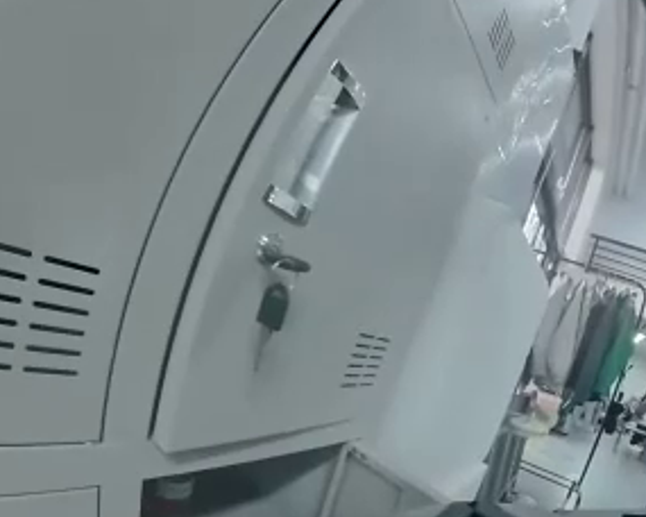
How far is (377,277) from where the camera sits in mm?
340

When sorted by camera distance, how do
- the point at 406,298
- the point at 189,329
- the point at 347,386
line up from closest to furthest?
the point at 189,329 < the point at 347,386 < the point at 406,298

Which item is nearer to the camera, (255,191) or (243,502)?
(255,191)

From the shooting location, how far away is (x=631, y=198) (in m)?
4.186

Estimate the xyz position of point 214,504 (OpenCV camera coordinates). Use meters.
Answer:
(-0.192, 0.351, 0.462)

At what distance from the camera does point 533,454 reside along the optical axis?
6.954 ft

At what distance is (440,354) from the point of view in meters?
0.423

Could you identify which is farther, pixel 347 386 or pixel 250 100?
pixel 347 386

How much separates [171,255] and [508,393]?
2.639ft

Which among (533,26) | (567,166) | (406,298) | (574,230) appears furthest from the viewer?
(574,230)

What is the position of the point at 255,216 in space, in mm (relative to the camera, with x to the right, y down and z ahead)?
(-43, -26, 231)

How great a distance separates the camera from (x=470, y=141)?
1.316ft

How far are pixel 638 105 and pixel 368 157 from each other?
17.061 feet

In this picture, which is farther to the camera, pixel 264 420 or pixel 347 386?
pixel 347 386

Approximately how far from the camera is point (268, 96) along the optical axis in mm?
230

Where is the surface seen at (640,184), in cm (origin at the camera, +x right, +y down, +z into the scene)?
(503.5, -156.2, 412.3)

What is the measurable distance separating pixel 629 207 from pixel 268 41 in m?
6.351

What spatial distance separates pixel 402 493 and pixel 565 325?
169.0cm

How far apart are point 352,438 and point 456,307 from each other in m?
0.216

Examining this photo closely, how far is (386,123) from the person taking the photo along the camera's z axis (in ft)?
0.965

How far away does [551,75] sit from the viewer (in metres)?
0.701

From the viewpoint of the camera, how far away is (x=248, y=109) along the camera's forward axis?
224 mm
